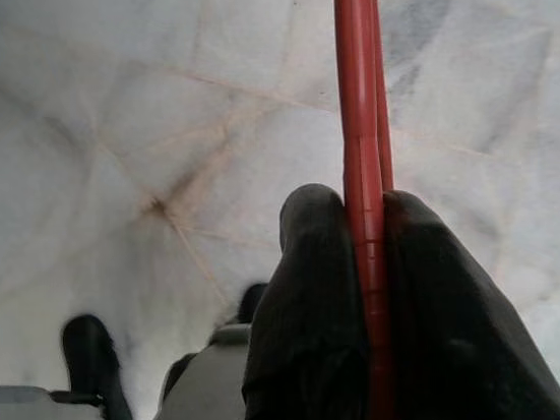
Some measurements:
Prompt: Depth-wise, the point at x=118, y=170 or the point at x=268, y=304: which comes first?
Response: point at x=268, y=304

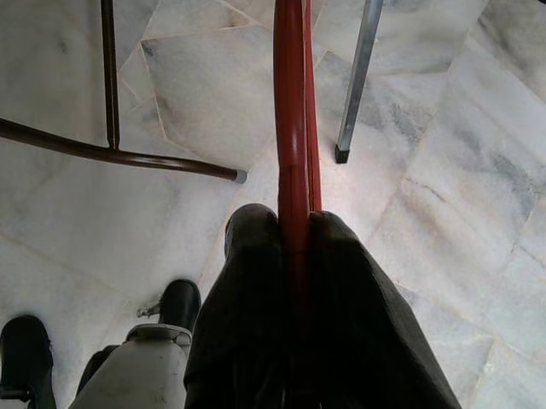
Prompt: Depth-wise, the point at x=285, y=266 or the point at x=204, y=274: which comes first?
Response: point at x=285, y=266

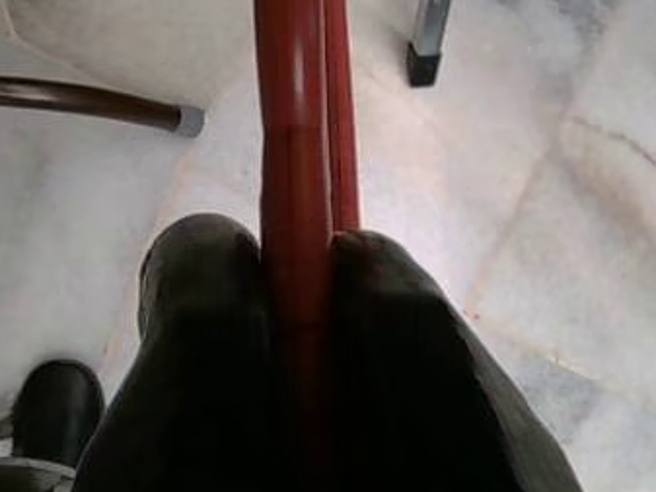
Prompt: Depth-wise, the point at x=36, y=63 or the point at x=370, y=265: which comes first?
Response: point at x=370, y=265

